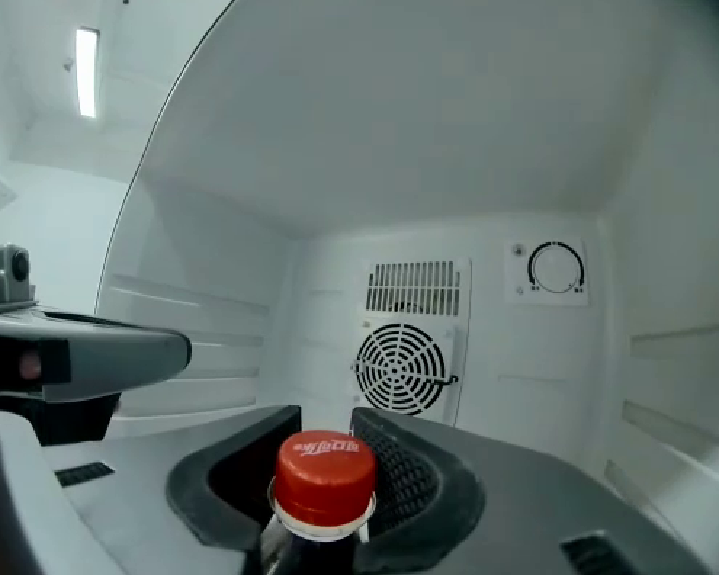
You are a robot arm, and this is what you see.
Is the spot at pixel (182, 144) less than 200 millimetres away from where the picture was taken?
yes
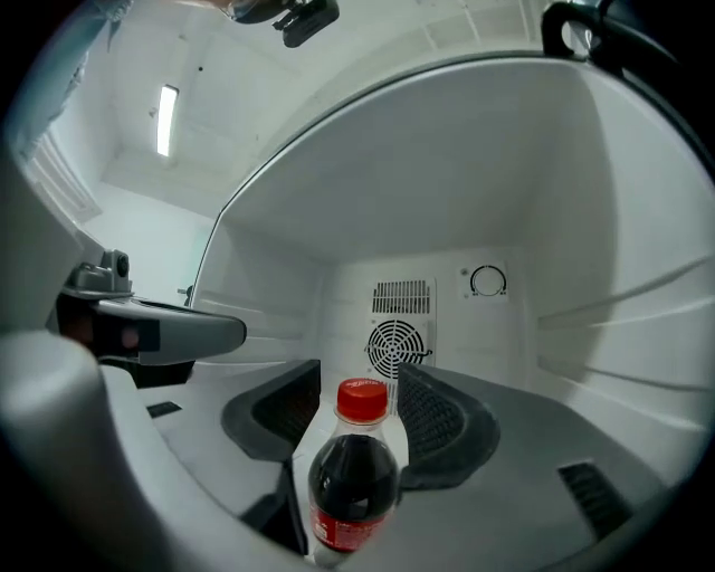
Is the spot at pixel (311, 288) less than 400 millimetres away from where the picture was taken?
yes
